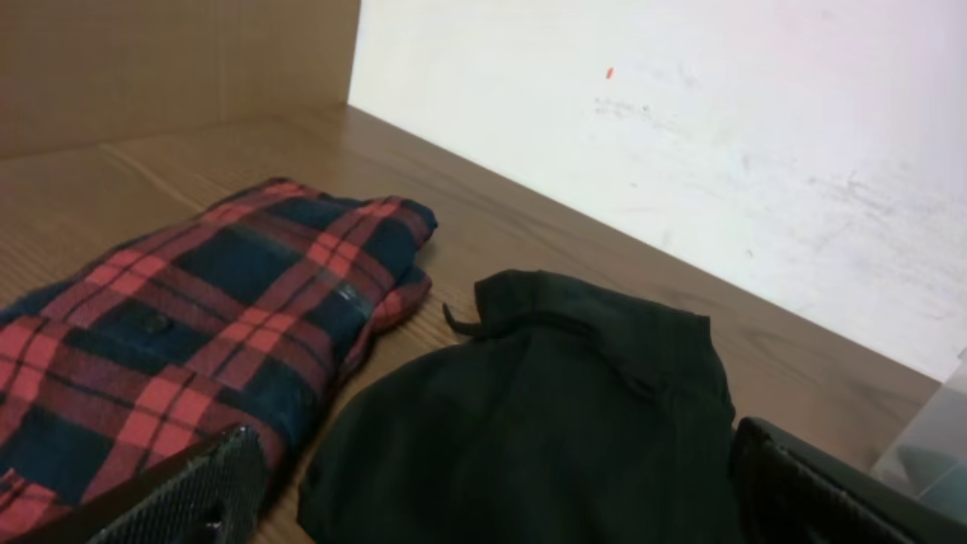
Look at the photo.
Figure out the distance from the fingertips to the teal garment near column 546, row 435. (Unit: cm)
Around 17 centimetres.
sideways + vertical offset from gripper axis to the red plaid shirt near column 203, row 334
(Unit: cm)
Left 14 centimetres and down 6 centimetres.
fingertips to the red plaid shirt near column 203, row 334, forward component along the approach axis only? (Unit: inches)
Around 5 inches.
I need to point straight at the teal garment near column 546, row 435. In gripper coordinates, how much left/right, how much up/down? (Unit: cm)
Right 3 centimetres and down 11 centimetres.
